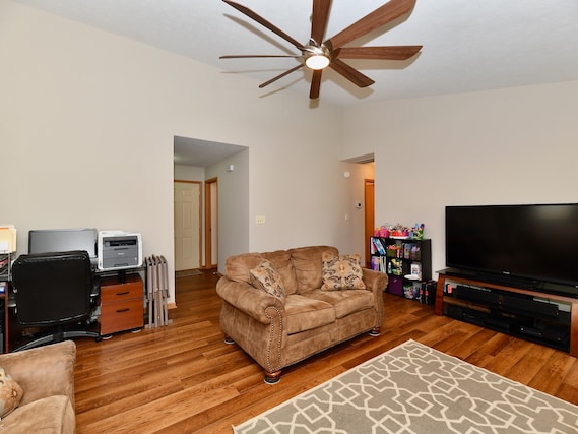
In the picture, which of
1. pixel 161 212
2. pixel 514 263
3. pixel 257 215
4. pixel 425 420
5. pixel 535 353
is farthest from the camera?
pixel 257 215

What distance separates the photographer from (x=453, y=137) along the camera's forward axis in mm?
4003

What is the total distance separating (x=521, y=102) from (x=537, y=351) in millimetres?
2834

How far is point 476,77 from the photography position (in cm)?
337

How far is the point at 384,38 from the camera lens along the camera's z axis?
2866mm

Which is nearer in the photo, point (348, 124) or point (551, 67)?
point (551, 67)

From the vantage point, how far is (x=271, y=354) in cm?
221

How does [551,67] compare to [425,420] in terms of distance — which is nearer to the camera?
[425,420]

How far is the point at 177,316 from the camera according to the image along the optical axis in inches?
145

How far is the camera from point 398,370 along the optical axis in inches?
92.2

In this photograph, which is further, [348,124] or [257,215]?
[348,124]

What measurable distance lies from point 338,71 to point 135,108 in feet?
8.54

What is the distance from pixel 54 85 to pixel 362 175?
17.0 ft

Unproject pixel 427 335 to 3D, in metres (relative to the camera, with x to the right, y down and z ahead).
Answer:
(1.52, 1.30, 3.03)

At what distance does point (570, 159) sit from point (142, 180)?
5.10m

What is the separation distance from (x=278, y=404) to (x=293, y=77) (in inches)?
164

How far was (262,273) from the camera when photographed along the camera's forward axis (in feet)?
8.54

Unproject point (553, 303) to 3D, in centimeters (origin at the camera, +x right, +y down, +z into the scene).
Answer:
(298, 97, 307)

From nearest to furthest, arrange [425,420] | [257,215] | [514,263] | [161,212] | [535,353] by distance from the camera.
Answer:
[425,420] < [535,353] < [514,263] < [161,212] < [257,215]

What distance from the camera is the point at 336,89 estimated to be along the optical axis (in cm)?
458

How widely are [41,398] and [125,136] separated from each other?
3.03 meters

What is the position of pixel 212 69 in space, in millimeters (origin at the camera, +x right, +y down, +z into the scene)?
(-1103, -2145, 4123)

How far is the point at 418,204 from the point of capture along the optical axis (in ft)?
14.6
